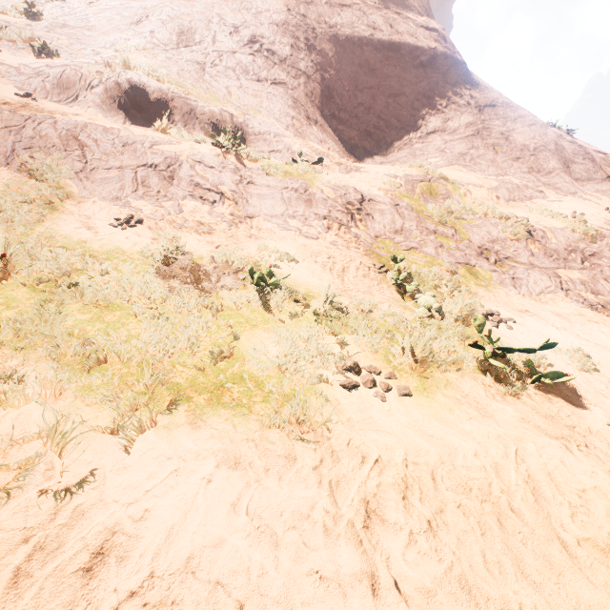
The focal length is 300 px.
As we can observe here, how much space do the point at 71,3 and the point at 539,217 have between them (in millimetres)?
26302

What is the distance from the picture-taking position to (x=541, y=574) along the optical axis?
69.6 inches

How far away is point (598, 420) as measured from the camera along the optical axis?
346 cm

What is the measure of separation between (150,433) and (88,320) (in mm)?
1646

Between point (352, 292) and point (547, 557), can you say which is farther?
point (352, 292)

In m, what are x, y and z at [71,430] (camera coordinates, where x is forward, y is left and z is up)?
(1.91, 1.46, -0.79)

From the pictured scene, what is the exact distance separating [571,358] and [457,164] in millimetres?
10429

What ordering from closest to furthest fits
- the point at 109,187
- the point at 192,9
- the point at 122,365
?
the point at 122,365 → the point at 109,187 → the point at 192,9

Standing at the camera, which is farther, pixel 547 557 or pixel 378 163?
pixel 378 163

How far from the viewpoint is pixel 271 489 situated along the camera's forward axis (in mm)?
1870

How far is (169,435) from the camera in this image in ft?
6.74

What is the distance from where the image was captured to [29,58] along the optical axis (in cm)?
949

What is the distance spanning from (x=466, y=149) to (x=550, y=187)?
3.63m

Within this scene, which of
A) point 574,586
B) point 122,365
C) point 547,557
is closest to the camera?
point 574,586

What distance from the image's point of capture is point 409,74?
14.5 m

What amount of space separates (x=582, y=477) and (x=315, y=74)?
1512cm

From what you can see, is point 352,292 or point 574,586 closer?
point 574,586

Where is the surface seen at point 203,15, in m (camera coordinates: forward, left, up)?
(12.26, 4.08, 11.63)

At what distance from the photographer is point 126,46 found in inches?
422

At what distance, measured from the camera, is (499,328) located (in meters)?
5.48

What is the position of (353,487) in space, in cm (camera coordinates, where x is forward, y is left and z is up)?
(199, -31, -119)

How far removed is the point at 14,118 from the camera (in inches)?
246

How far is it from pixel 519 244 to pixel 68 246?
10220 mm
